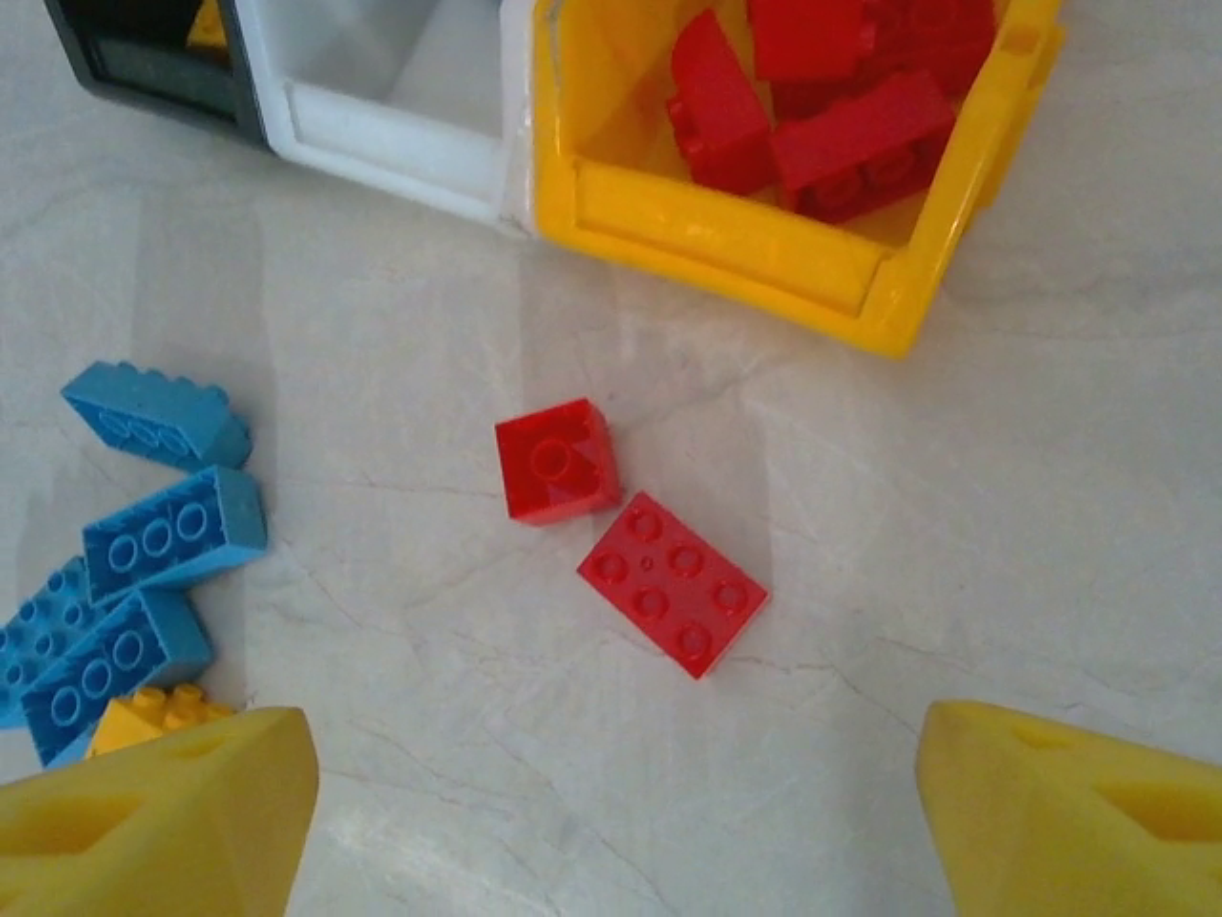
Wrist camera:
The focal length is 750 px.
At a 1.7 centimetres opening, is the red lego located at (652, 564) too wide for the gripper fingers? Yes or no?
yes
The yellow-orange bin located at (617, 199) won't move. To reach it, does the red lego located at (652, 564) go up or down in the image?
up
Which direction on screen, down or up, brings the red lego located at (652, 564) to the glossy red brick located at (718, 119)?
up
